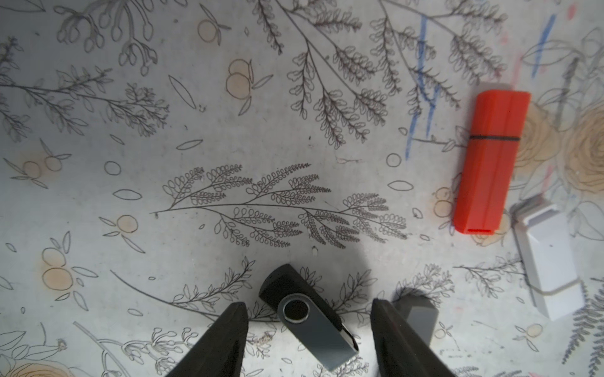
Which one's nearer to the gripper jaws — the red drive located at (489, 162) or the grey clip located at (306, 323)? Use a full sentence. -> Between the grey clip located at (306, 323) and the red drive located at (489, 162), the end-of-arm tool is nearest to the grey clip.
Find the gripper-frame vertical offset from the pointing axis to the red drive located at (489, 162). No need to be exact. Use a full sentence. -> The gripper's vertical error to the red drive located at (489, 162), expressed in its own frame, is 6 cm up.
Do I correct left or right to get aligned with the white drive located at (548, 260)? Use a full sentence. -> The lateral correction needed for the white drive located at (548, 260) is to the right.
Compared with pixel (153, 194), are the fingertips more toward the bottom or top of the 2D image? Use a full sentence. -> The fingertips are closer to the bottom edge than pixel (153, 194).
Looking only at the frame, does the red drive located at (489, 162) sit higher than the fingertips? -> Yes.
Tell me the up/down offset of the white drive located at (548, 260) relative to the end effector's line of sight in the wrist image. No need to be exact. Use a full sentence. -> The TCP, moving up or down in the tool frame to center on the white drive located at (548, 260), needs to go 2 cm up.
